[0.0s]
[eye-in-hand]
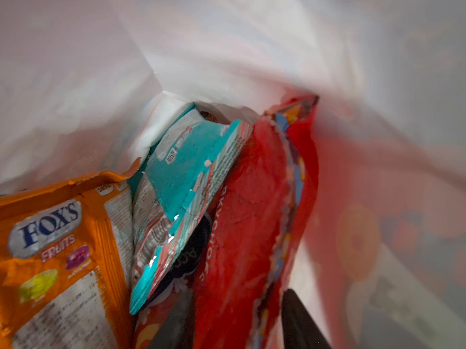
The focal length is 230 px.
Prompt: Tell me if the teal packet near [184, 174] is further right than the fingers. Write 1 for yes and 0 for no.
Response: 0

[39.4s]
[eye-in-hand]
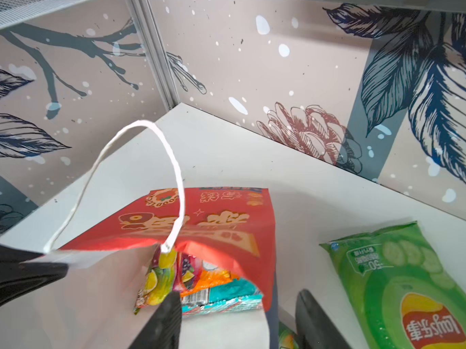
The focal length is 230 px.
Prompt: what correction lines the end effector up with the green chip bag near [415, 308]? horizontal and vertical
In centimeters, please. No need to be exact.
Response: Right 23 centimeters and down 20 centimeters

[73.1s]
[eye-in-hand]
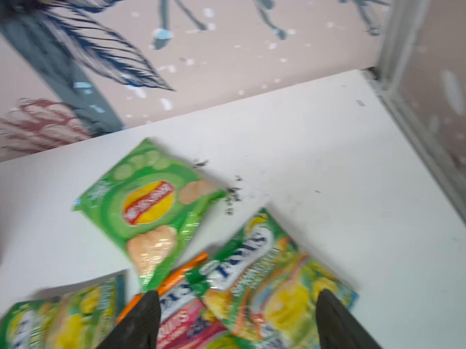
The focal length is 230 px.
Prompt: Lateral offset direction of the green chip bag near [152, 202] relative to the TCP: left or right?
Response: Left

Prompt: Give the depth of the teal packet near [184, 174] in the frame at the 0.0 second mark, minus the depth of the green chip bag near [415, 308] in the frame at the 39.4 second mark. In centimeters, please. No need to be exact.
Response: -14 centimeters

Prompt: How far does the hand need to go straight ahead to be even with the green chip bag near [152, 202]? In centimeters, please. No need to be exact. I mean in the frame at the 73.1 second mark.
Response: Roughly 22 centimeters

